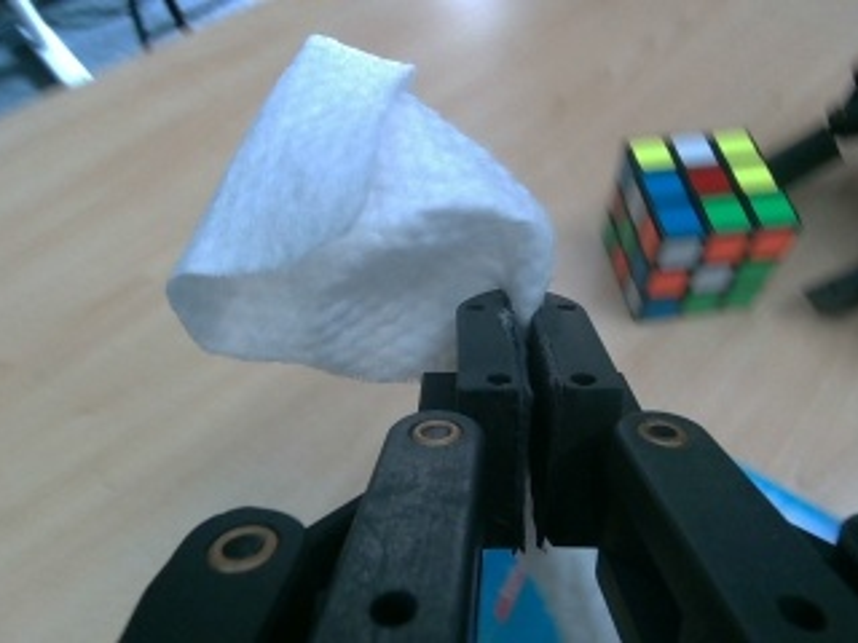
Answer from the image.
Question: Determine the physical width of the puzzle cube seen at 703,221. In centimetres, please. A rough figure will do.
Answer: about 8 centimetres

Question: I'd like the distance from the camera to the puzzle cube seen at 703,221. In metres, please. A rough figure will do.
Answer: about 0.22 metres

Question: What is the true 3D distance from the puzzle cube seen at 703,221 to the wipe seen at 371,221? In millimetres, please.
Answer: about 166 millimetres

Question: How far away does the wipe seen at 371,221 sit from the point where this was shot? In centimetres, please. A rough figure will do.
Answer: about 10 centimetres

